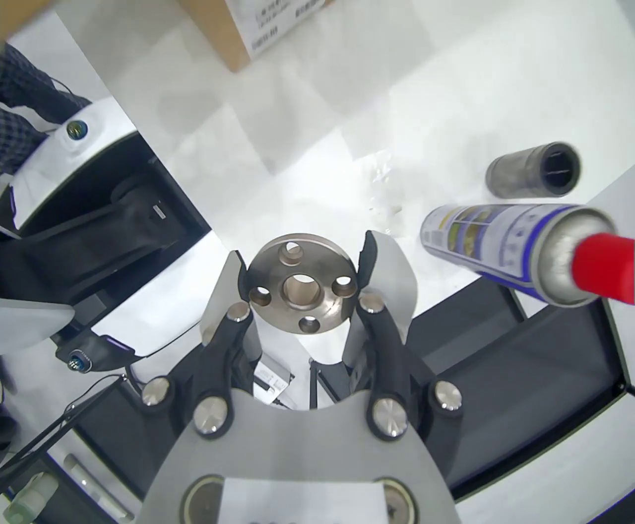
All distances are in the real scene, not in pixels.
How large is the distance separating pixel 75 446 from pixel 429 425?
5.691 ft

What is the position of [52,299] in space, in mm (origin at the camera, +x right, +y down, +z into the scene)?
(-533, 93, 472)

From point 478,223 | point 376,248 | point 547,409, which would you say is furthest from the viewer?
point 547,409

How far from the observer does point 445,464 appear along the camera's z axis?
5.5cm

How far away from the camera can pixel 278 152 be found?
0.276 metres

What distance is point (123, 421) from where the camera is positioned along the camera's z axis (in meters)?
0.947

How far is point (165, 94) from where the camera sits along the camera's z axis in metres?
0.268

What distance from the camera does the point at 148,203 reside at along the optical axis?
2.109 feet

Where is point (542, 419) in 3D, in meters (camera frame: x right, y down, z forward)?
(0.632, 0.434, 0.555)

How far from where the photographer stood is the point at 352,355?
0.094 m

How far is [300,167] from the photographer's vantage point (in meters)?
0.278

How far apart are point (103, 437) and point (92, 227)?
3.335 ft

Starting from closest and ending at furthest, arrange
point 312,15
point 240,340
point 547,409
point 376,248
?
1. point 240,340
2. point 376,248
3. point 312,15
4. point 547,409

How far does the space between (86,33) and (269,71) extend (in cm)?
23.8

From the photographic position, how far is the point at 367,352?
3.17 inches

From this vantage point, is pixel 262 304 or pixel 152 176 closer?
pixel 262 304

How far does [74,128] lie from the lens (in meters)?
0.525

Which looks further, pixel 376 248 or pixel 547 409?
pixel 547 409

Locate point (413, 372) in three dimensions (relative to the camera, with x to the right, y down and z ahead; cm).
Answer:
(3.6, 3.9, 7.6)

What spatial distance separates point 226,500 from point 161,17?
414 millimetres

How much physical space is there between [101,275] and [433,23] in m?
0.772

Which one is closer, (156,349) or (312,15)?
(312,15)

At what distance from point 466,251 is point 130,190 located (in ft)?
2.532
